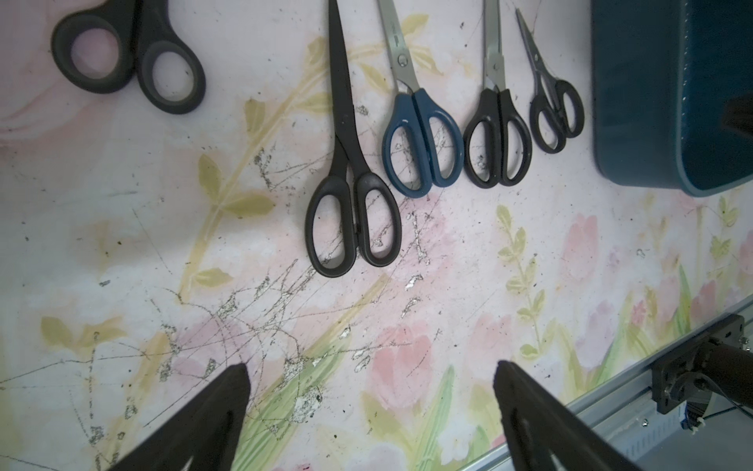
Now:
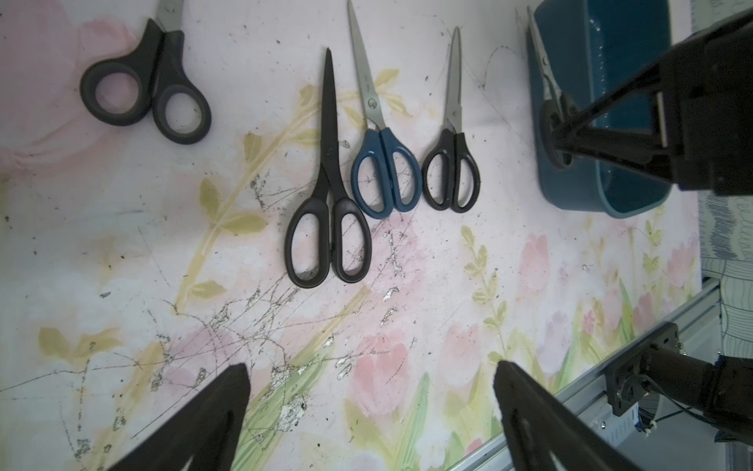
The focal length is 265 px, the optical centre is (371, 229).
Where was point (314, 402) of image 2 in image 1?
[330, 394]
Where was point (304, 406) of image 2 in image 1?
[319, 398]
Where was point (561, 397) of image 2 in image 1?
[598, 392]
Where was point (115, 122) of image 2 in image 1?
[96, 89]
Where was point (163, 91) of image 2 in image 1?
[147, 50]
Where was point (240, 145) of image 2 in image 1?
[241, 114]
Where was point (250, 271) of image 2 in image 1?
[257, 257]
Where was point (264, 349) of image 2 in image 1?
[275, 340]
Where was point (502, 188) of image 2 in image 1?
[547, 160]
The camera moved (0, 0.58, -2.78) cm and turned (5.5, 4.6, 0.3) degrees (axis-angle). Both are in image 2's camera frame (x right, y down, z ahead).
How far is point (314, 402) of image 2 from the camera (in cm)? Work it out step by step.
In image 1: (330, 394)
Lens distortion: small, but non-square pixels can throw off triangulation
Depth by eye ≈ 21.6 cm
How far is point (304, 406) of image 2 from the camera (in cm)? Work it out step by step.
In image 1: (319, 398)
Lens distortion: small, but non-square pixels can throw off triangulation
Depth by eye ≈ 21.3 cm
